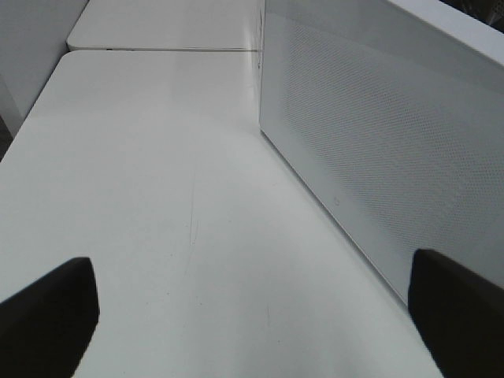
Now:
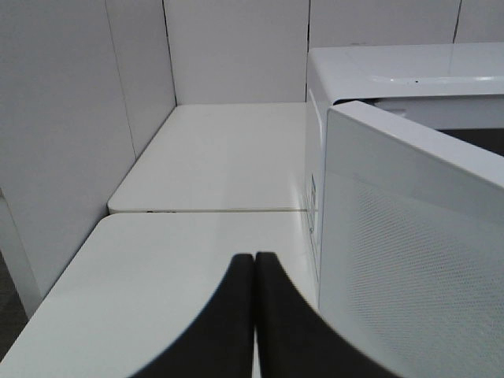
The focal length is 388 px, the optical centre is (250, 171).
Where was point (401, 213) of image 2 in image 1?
[318, 31]
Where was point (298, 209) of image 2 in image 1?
[249, 50]
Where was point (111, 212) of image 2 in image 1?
[71, 49]
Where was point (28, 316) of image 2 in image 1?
[12, 133]
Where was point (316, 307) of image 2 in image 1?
[258, 124]
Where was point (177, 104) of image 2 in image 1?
out of view
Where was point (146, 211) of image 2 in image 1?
[106, 48]
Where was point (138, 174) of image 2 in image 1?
[93, 13]
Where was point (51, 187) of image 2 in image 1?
[12, 16]
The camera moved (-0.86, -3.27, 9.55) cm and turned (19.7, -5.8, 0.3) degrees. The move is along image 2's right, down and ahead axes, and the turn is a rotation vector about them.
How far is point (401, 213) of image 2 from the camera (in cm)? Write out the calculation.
Match in image 1: (318, 31)
Lens distortion: small
Without the rotation = (318, 31) rotated by (-19.7, 5.8, -0.3) degrees = (354, 168)
Shift in x = 354 - 401 = -47 px
Pixels from centre = 354 - 250 = 104 px
Depth = (focal length * move right - pixels from centre * move ahead) / shift = (388 * (-0.86) - 104 * 9.55) / (-47) = (-333.68 - 993.2) / (-47) = -1326.88 / (-47) = 28.2 cm
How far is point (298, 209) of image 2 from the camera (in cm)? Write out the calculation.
Match in image 1: (249, 50)
Lens distortion: small
Without the rotation = (249, 50) rotated by (-19.7, 5.8, -0.3) degrees = (288, 187)
Shift in y = 187 - 209 = -22 px
Pixels from centre = 187 - 171 = 16 px
Depth = (focal length * move down - pixels from centre * move ahead) / shift = (388 * (-3.27) - 16 * 9.55) / (-22) = (-1268.76 - 152.8) / (-22) = -1421.56 / (-22) = 64.6 cm
